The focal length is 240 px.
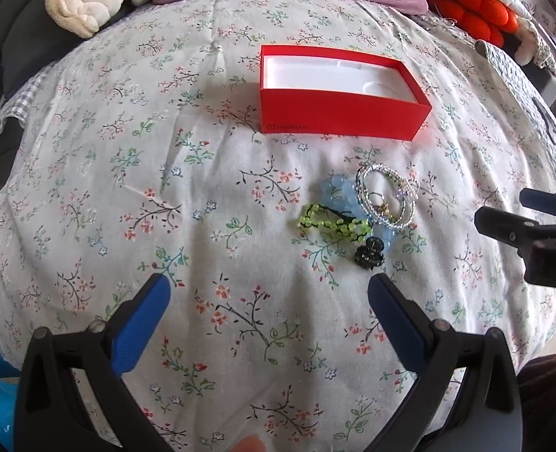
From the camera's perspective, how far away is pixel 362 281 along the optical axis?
17.5 cm

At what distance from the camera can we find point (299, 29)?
291 millimetres

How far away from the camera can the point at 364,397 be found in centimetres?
13.5

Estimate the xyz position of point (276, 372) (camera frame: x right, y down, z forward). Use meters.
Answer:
(0.000, 0.107, 0.147)

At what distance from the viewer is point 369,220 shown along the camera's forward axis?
0.185 m

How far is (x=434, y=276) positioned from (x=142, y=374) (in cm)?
25.3

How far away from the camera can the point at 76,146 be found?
0.221 m

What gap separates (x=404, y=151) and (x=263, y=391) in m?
0.261

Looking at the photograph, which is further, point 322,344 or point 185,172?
point 185,172

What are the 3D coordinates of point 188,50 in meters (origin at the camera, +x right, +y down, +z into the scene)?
(-0.139, -0.273, 0.274)

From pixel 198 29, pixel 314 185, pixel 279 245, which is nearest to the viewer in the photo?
pixel 279 245

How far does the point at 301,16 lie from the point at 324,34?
0.203 feet

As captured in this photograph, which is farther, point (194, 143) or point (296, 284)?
point (194, 143)

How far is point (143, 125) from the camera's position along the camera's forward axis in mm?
221

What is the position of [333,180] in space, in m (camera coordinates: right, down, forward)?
(0.049, -0.040, 0.203)

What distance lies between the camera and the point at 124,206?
0.186m

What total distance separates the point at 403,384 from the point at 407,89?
0.981 feet

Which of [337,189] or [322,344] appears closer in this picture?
[322,344]

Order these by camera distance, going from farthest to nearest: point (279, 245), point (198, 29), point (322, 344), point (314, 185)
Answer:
point (198, 29)
point (314, 185)
point (279, 245)
point (322, 344)

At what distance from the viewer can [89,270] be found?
15.8 centimetres

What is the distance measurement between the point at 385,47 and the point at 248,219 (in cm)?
39.5

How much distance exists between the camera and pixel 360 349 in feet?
0.498

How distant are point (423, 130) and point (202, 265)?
0.965ft
